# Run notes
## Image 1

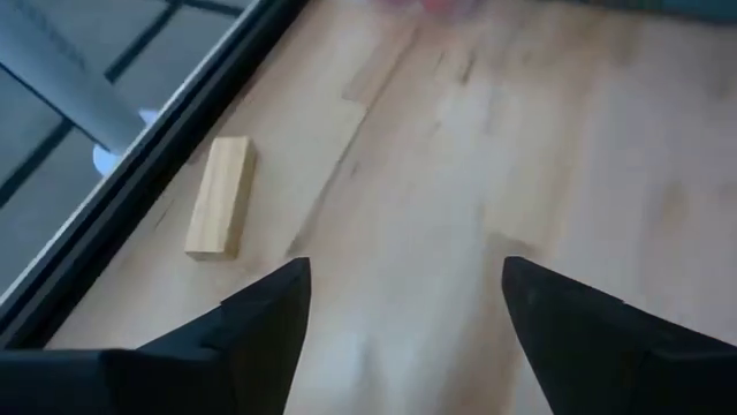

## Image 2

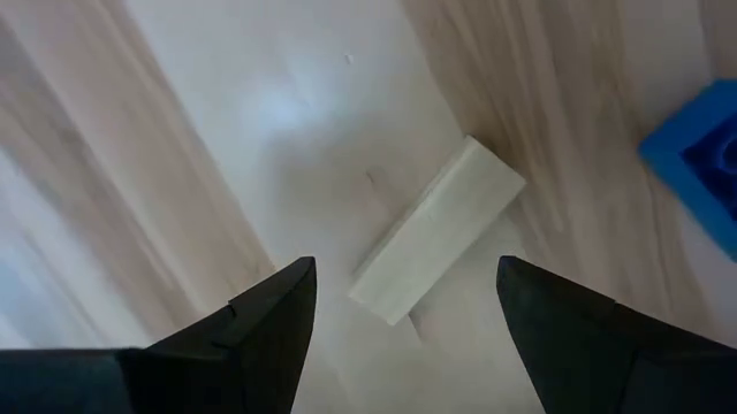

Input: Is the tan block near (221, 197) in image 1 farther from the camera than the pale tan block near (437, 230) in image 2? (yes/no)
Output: Yes.
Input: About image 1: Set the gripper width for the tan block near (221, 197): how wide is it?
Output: 2.9 centimeters.
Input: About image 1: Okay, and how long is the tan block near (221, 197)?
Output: 7.9 centimeters.
